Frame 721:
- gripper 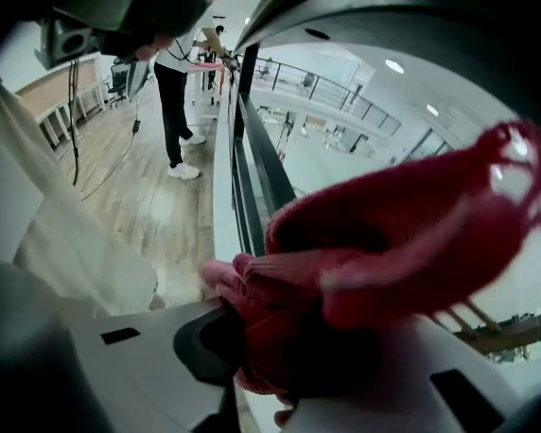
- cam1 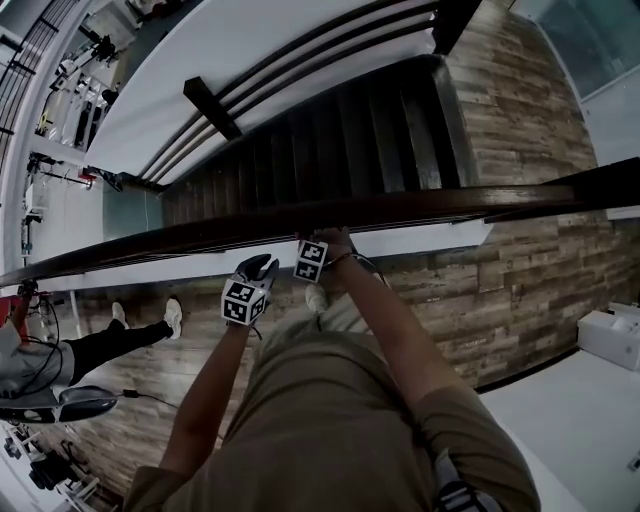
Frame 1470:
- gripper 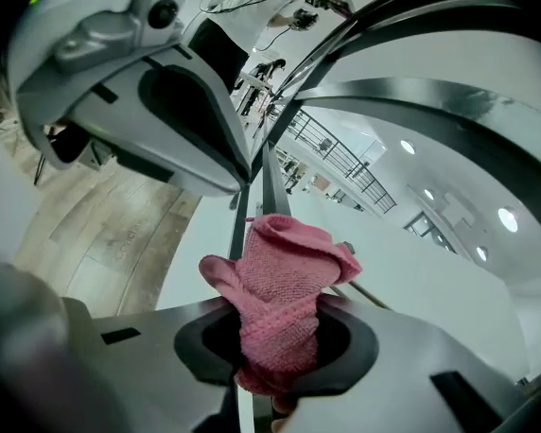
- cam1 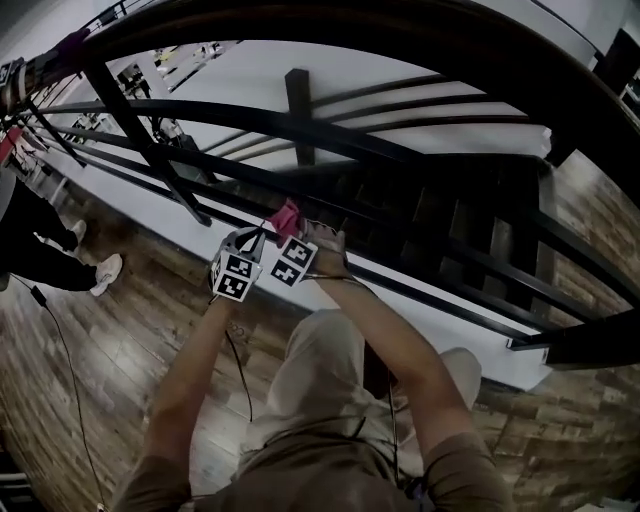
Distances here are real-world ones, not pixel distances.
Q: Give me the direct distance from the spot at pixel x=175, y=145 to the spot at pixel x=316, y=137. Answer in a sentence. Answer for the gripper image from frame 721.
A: Taking depth into account, the spot at pixel x=175, y=145 and the spot at pixel x=316, y=137 are 22.2 feet apart.
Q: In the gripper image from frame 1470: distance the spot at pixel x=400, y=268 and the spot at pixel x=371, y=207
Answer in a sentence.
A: The spot at pixel x=400, y=268 and the spot at pixel x=371, y=207 sit about 21.0 feet from each other.
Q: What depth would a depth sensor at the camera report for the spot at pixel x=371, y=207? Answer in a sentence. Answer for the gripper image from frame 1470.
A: From where the picture was taken, the spot at pixel x=371, y=207 is about 20.4 feet away.
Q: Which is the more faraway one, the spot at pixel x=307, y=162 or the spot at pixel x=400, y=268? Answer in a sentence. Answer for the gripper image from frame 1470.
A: Ranking the spot at pixel x=307, y=162 and the spot at pixel x=400, y=268 by depth, the farther comes out as the spot at pixel x=307, y=162.
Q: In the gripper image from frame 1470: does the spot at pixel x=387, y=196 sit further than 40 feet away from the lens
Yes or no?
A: no
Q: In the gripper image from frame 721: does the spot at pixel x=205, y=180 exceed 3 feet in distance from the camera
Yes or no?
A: yes
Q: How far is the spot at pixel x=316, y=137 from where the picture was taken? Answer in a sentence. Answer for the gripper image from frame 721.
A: Along the camera's viewing axis, the spot at pixel x=316, y=137 is 20.6 feet out.
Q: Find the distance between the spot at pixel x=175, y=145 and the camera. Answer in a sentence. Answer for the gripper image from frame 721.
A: Judging by eye, the spot at pixel x=175, y=145 is 3.7 feet from the camera.
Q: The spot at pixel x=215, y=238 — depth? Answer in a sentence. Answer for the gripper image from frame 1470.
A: From the lens, the spot at pixel x=215, y=238 is about 1.8 feet away.
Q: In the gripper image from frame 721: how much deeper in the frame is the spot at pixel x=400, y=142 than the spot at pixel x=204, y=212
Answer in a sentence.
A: Along the depth axis, the spot at pixel x=400, y=142 lies beyond the spot at pixel x=204, y=212 by 13.4 feet.
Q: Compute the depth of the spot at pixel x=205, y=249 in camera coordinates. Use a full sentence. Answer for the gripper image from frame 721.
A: The distance between the camera and the spot at pixel x=205, y=249 comes out to 3.1 feet.
